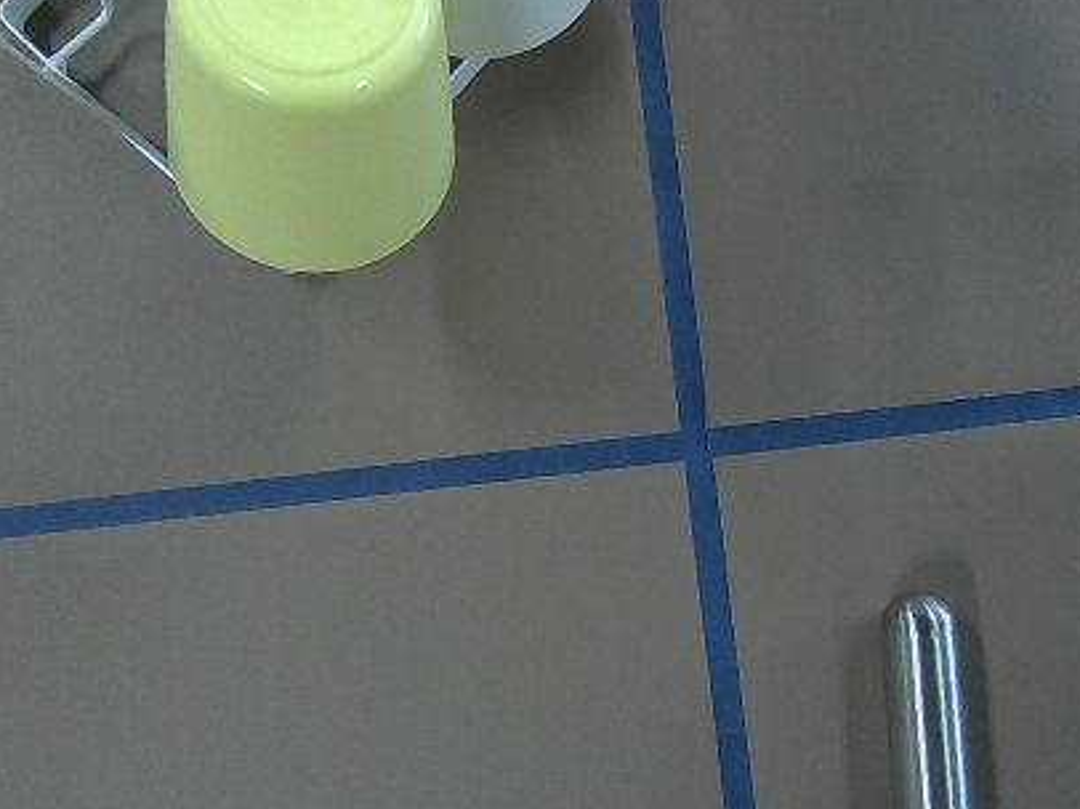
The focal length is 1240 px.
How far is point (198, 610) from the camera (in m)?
0.404
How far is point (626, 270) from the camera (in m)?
0.416
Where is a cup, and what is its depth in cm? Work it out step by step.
Location: (307, 51)
Edges: (168, 81), (444, 65)
Span in pixels = sqrt((444 - 168)^2 + (81 - 65)^2) = 276 px
Actual span ≈ 6.1 cm
Distance from the camera = focal length * actual span / span in pixels = 1240 * 6.1 / 276 = 27.4 cm
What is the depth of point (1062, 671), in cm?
40.3
